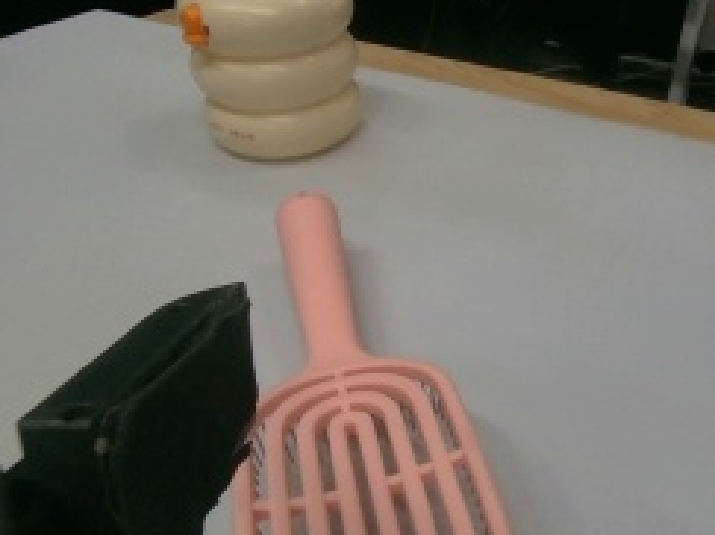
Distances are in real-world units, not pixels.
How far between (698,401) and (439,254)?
0.471 feet

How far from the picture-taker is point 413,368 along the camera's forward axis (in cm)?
22.6

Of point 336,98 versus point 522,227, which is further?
point 336,98

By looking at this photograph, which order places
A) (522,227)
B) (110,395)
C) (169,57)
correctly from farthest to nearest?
1. (169,57)
2. (522,227)
3. (110,395)

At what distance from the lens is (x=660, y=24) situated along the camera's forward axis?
186.1cm

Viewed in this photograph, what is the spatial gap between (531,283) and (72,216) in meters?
0.261

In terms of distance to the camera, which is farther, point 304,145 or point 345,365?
point 304,145

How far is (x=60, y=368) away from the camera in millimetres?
290

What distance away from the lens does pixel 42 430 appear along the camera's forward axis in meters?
0.066

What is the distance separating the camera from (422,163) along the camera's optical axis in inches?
15.84

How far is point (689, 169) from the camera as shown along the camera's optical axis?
0.371m

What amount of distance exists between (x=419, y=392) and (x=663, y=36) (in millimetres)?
2053

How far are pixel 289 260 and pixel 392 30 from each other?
1490mm

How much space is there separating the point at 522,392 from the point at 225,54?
0.837 ft

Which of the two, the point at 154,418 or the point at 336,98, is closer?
the point at 154,418

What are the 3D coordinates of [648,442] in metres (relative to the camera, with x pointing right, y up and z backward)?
(0.109, -0.065, -0.224)

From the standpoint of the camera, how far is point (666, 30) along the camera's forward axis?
6.107 feet

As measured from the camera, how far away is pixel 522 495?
214mm

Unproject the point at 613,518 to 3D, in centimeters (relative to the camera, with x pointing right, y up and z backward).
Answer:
(8.6, -8.5, -20.3)

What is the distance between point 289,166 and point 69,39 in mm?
343

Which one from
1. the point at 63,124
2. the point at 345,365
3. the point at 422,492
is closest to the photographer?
the point at 422,492

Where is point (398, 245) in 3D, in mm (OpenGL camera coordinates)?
(23, 11, -337)

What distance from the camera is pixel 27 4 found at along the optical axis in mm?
1018
